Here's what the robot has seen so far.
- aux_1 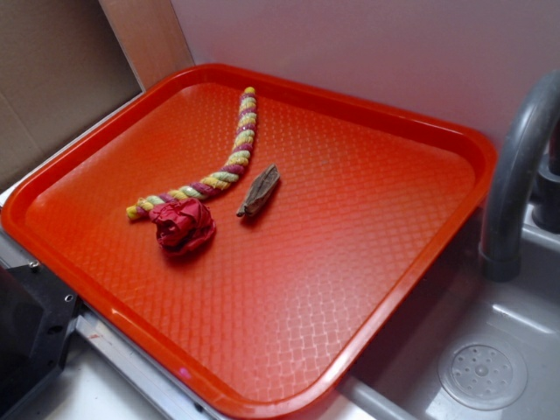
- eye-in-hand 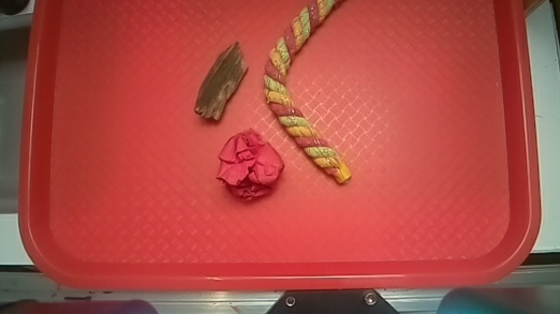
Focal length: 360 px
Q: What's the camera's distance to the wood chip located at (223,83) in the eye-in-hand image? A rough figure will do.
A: 28 cm.
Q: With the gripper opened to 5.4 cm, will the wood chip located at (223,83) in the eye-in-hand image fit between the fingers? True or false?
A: True.
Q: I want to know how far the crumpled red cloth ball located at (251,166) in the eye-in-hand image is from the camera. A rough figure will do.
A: 24 cm.
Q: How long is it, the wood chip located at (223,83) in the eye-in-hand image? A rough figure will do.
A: 7 cm.
